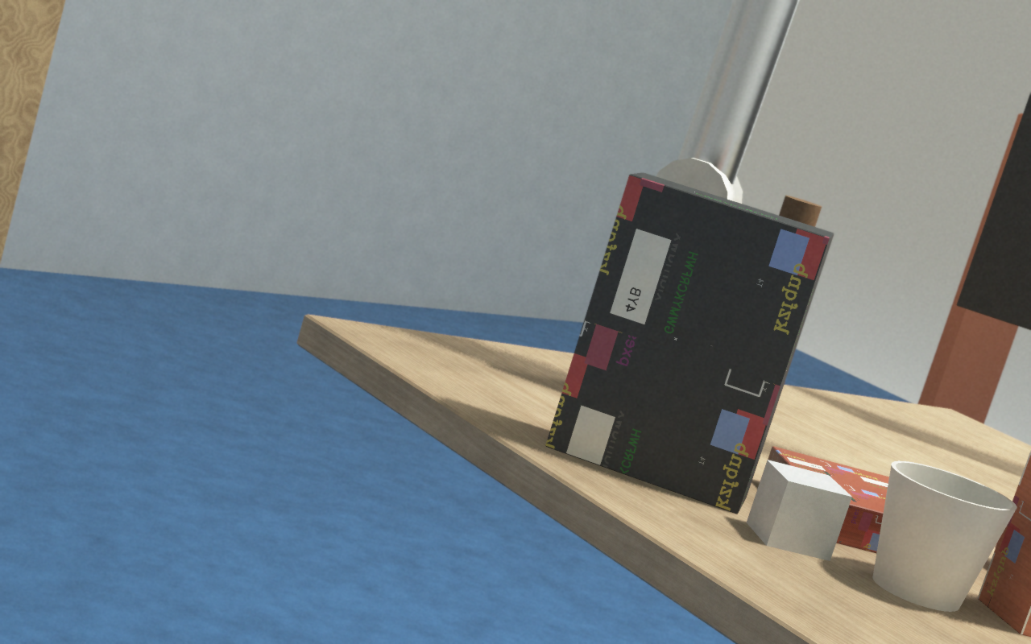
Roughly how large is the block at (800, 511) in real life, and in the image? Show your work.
Actual size ~ 6.7 cm
Edges: (755, 496), (842, 525)
Size in pixels = sqrt((842 - 755)**2 + (525 - 496)**2) = 92 px
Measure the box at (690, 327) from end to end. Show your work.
Actual size ~ 22.1 cm
Edges: (640, 479), (732, 200)
Size in pixels = sqrt((732 - 640)**2 + (479 - 200)**2) = 294 px
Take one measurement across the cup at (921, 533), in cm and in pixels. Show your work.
Actual size ~ 7.6 cm
Edges: (882, 518), (987, 558)
Size in pixels = sqrt((987 - 882)**2 + (558 - 518)**2) = 112 px
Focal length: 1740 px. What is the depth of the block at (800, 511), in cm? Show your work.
Depth = focal length * actual size / size in pixels = 1740 * 6.7 / 92 = 126.7 cm
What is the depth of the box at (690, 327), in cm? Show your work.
Depth = focal length * actual size / size in pixels = 1740 * 22.1 / 294 = 130.8 cm
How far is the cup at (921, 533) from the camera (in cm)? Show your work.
Depth = focal length * actual size / size in pixels = 1740 * 7.6 / 112 = 118.1 cm
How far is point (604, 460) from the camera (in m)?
1.32
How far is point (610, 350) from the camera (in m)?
1.31
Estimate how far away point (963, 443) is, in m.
1.90
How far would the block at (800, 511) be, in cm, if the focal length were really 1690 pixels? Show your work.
Depth = focal length * actual size / size in pixels = 1690 * 6.7 / 92 = 123.1 cm
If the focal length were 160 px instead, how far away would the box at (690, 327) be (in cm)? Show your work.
Depth = focal length * actual size / size in pixels = 160 * 22.1 / 294 = 12.0 cm
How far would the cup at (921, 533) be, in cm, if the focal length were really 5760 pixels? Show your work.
Depth = focal length * actual size / size in pixels = 5760 * 7.6 / 112 = 390.9 cm
